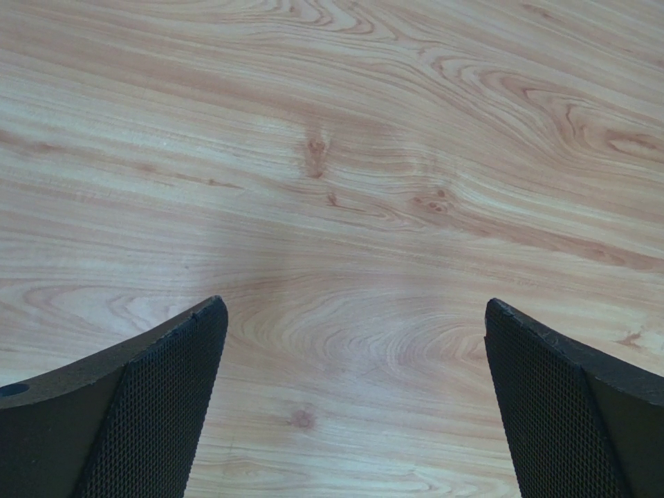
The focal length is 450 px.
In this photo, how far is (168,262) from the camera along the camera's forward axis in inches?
10.75

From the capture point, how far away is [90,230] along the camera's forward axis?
266 millimetres

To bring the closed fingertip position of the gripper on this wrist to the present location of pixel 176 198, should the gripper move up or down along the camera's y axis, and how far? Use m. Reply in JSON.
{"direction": "up", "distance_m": 0.051}

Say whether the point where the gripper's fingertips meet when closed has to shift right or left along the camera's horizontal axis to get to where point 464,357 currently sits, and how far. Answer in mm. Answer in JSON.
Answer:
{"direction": "right", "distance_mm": 85}

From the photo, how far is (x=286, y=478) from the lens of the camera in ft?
0.909

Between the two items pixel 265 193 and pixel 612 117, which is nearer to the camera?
pixel 265 193

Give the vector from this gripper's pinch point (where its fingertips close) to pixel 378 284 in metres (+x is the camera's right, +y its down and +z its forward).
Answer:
(0.024, 0.003, 0.150)

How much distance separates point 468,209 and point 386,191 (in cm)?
6.2

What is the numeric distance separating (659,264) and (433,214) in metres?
0.203

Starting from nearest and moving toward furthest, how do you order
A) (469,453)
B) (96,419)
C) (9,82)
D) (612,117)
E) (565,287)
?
(96,419), (9,82), (469,453), (565,287), (612,117)

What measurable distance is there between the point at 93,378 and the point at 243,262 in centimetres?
19.9

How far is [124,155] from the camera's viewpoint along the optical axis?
27.3 cm

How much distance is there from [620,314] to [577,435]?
311 mm

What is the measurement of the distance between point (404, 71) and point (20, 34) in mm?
235

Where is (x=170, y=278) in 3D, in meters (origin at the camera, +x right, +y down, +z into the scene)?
(-0.096, 0.018, 0.273)

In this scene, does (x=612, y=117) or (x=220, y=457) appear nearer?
(x=220, y=457)

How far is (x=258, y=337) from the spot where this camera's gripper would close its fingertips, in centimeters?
14.6

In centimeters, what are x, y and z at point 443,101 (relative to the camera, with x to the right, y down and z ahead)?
(8.0, -10.6, 31.9)

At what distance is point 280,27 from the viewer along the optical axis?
11.76 inches

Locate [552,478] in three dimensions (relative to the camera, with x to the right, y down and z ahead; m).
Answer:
(0.048, 0.050, 0.094)

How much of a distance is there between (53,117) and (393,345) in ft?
0.812

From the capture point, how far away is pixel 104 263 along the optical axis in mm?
266

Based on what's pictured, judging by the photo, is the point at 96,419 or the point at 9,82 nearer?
the point at 96,419

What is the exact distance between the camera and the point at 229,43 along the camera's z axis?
291 mm

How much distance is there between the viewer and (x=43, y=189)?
263 millimetres

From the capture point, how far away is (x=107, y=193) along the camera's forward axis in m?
0.269

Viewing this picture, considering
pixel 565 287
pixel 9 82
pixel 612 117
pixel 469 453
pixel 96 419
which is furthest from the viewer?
pixel 612 117
